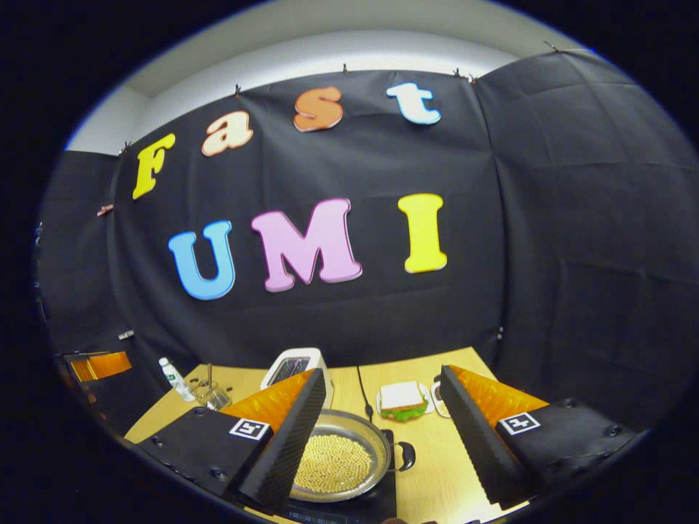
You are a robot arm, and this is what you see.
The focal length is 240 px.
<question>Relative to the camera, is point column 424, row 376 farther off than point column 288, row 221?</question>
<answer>No</answer>
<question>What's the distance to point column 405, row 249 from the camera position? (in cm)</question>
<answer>81.0 centimeters</answer>
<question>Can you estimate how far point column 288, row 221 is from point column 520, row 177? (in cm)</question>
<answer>87.7 centimeters</answer>
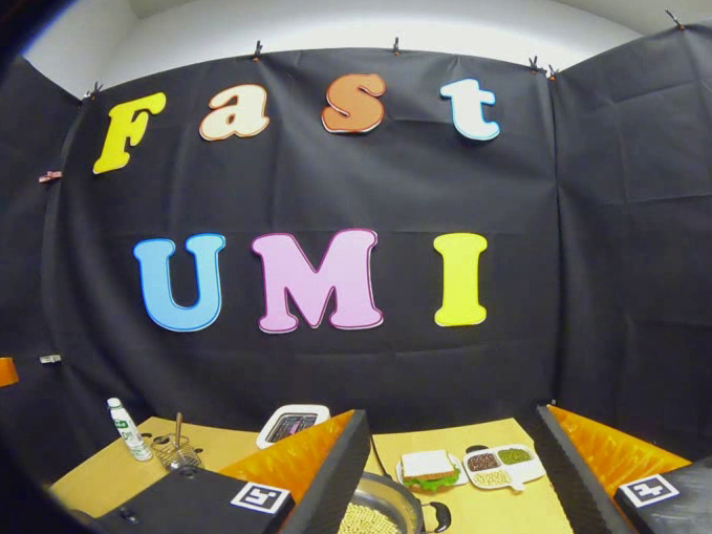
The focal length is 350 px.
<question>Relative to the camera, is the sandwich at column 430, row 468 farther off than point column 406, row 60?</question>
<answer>No</answer>
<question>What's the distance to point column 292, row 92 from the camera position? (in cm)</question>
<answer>95.3 centimeters</answer>
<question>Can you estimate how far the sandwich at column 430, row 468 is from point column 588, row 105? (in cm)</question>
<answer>128.1 centimeters</answer>
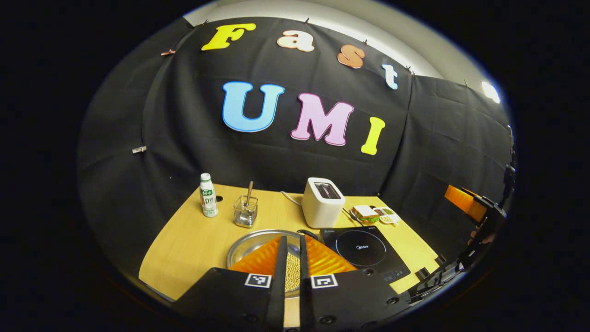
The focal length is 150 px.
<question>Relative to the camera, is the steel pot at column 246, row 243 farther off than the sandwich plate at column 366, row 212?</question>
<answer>No</answer>
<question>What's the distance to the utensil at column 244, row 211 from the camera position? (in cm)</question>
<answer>50.7 centimeters</answer>
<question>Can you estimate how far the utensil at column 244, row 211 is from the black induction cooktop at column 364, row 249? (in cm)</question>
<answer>45.9 centimeters</answer>
